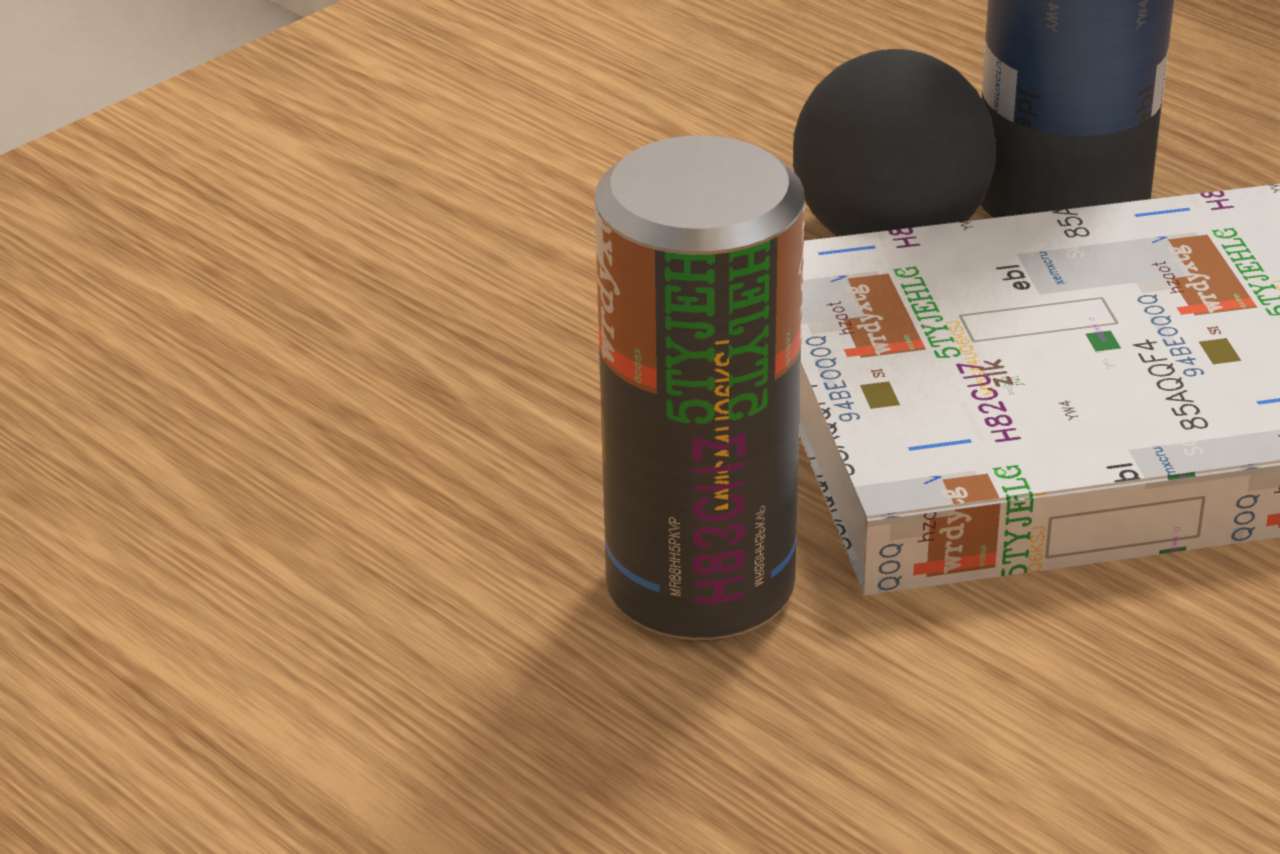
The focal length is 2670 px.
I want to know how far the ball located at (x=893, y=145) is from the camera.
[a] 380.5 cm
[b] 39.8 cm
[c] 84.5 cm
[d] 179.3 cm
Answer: c
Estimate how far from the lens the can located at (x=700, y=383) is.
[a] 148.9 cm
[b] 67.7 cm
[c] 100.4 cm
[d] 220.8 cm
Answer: b
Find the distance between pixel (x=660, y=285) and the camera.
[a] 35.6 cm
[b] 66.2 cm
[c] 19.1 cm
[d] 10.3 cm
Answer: b
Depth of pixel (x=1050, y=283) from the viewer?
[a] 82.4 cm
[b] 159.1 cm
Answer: a
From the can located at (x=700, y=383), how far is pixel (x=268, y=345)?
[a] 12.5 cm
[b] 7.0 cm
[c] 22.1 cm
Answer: c
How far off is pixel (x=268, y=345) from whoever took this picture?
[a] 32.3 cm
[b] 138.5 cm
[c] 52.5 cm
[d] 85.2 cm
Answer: d
